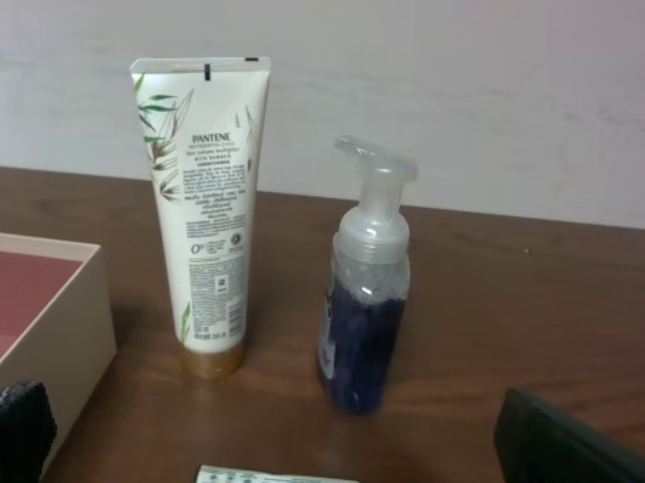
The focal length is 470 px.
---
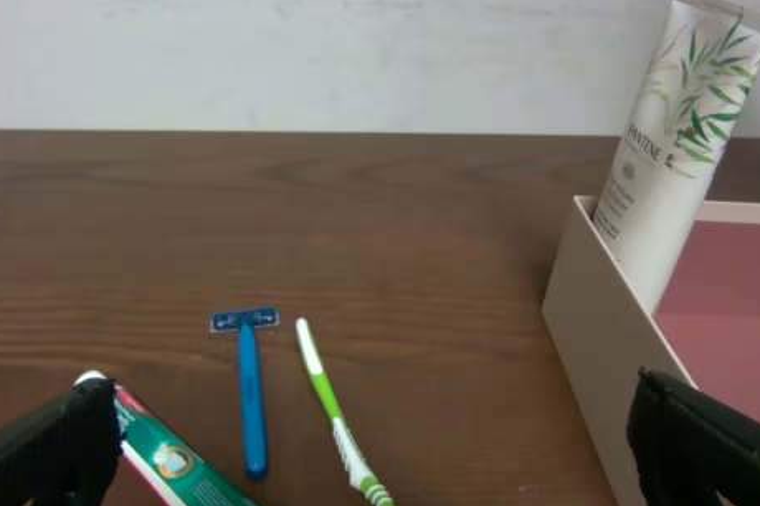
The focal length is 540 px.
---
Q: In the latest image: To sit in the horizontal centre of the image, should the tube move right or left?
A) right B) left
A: B) left
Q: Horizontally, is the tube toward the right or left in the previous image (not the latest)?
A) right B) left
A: B) left
